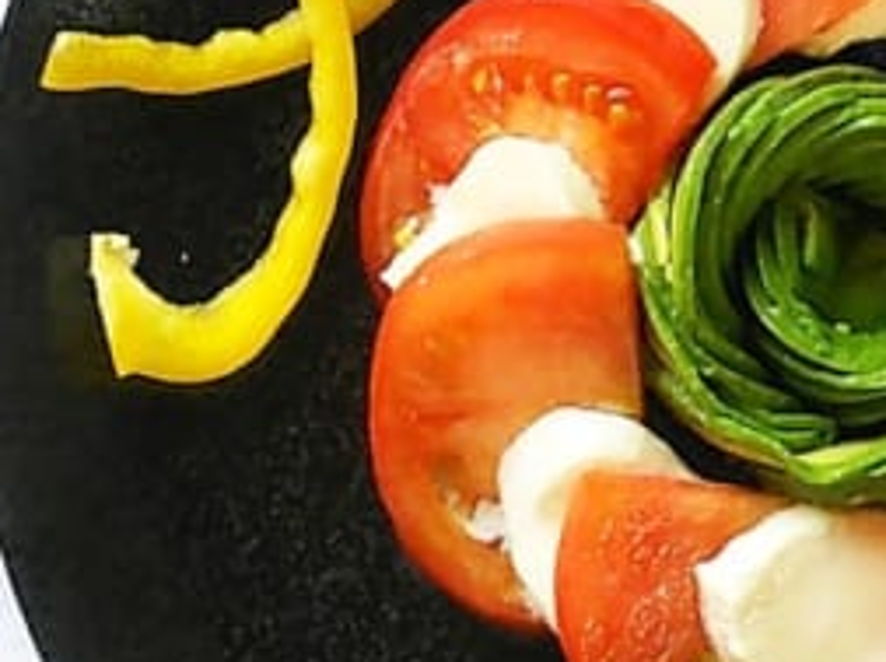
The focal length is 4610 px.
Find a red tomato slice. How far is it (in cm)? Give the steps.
Location: (492, 383)
Opposite edges: (418, 569), (562, 222)
Span in the image = sqrt((562 - 418)^2 + (569 - 222)^2) = 376 px
Physical span ≈ 5.4 cm
Depth = focal length * physical span / span in the image = 4610 * 5.4 / 376 = 66.2 cm
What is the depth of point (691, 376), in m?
0.67
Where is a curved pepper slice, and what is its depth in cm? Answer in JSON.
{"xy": [313, 155], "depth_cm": 68.2}
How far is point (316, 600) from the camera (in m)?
0.69
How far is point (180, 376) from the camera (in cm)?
67.8
